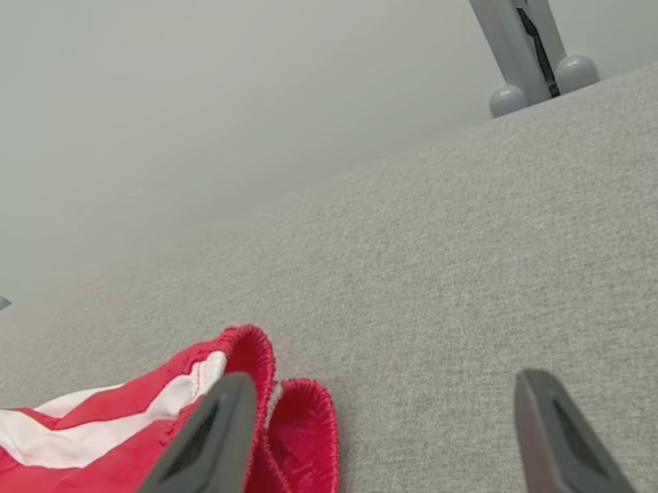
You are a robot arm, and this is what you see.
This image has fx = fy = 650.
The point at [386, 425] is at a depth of 26 cm.
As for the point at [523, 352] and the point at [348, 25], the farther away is the point at [348, 25].
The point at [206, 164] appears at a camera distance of 83 cm.
